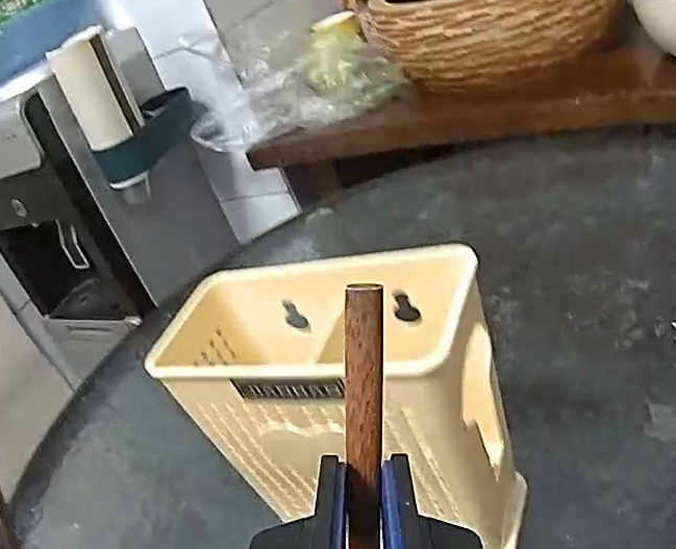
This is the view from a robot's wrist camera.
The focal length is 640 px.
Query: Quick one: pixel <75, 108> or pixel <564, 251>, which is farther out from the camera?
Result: pixel <75, 108>
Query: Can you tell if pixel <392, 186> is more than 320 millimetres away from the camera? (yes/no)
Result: yes
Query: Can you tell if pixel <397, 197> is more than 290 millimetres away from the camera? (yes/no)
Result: yes
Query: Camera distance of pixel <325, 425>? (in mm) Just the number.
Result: 265
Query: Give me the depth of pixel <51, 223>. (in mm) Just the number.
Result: 1070
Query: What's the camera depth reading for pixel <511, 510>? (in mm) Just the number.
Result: 318
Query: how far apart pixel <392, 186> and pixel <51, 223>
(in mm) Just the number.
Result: 675
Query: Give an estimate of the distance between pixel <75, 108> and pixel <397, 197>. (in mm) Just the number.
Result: 516
